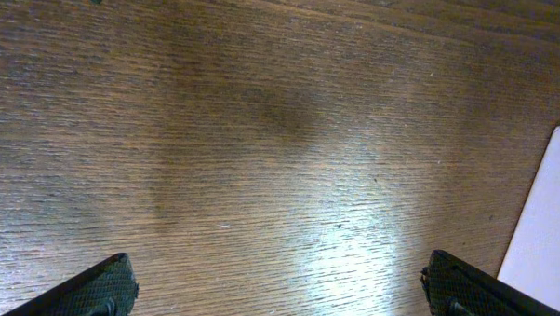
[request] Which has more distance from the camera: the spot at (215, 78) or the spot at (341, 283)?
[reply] the spot at (341, 283)
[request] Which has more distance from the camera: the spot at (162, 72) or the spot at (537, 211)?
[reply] the spot at (537, 211)
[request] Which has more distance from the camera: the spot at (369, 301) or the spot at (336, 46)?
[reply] the spot at (369, 301)
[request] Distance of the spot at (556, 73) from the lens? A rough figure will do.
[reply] about 0.14 metres
